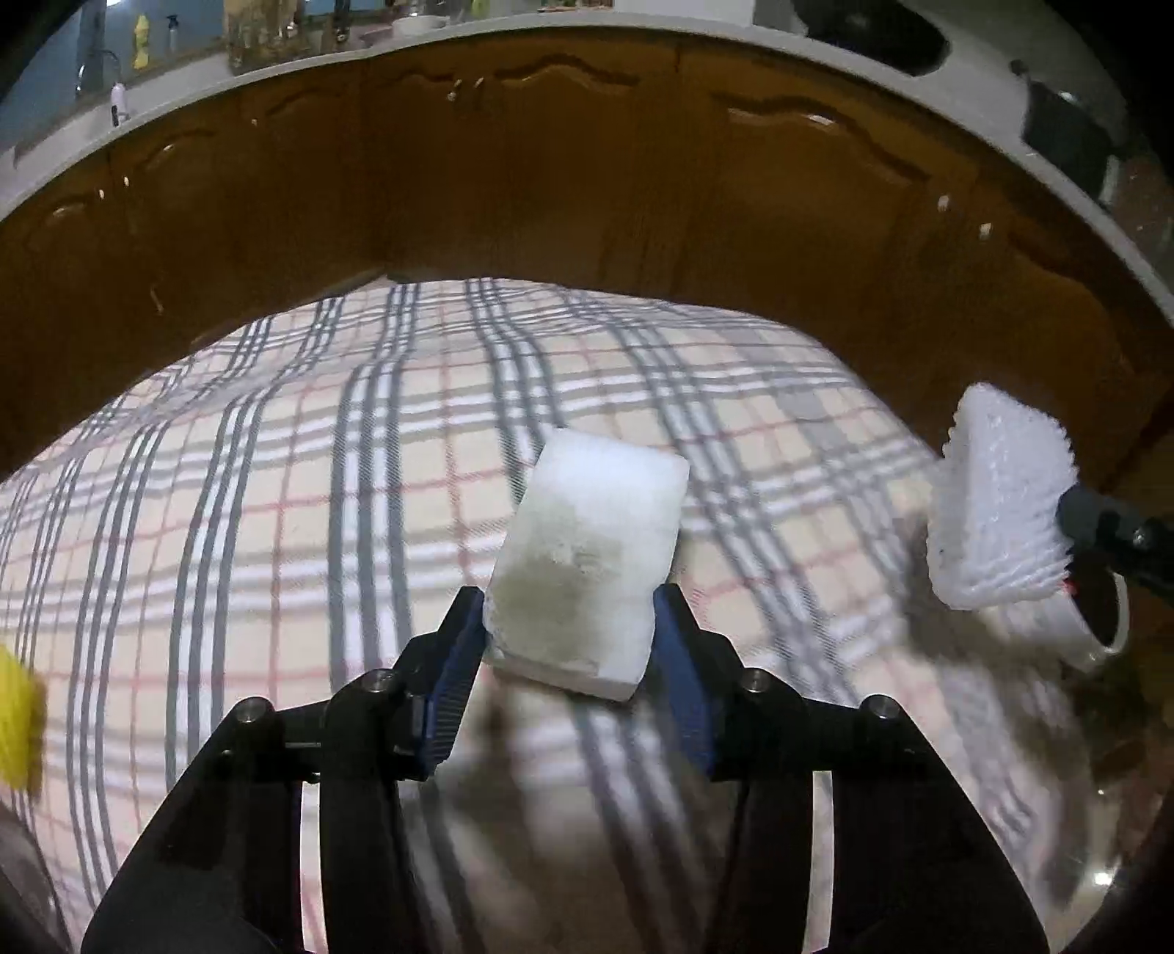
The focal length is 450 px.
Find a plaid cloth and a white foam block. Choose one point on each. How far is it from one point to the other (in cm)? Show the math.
Plaid cloth: pixel (287, 505), depth ≈ 17.1 cm
White foam block: pixel (588, 544), depth ≈ 12.5 cm
Difference in the image plane ≈ 12.8 cm
Depth difference = 17.1 - 12.5 = 4.6 cm
Straight-line distance = sqrt(difference in the image plane^2 + depth difference^2) = sqrt(12.8^2 + 4.6^2) = 13.6 cm
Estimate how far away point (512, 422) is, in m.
0.208
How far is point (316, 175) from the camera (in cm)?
87.0
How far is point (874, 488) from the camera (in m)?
0.200
